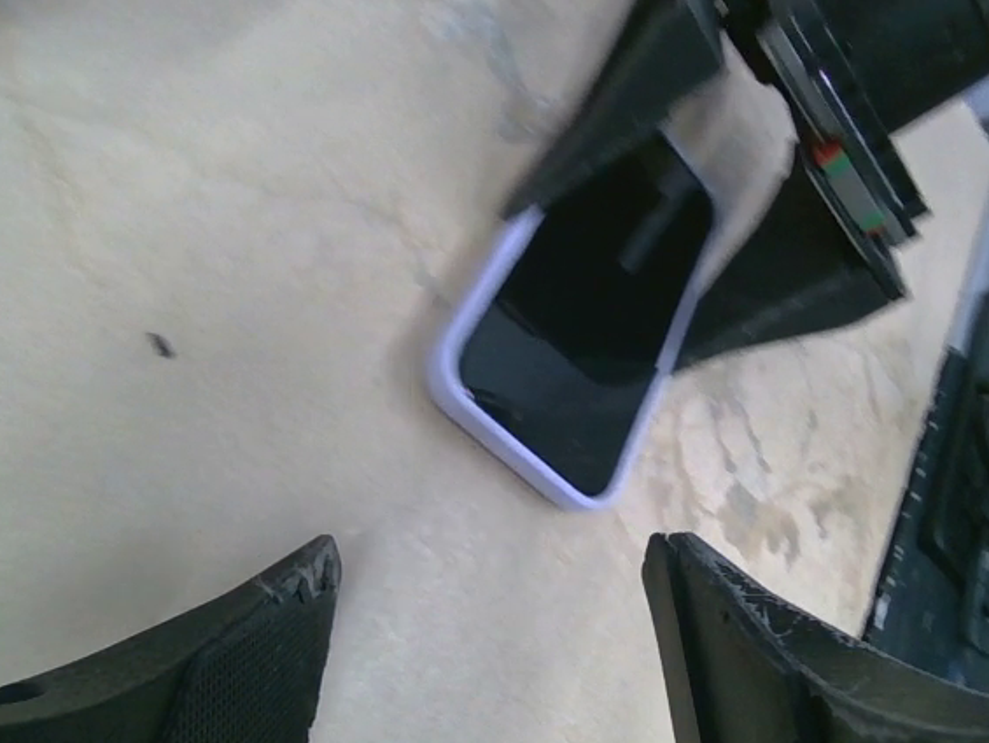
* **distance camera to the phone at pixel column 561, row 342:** 241 mm
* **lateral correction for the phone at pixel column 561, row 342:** right
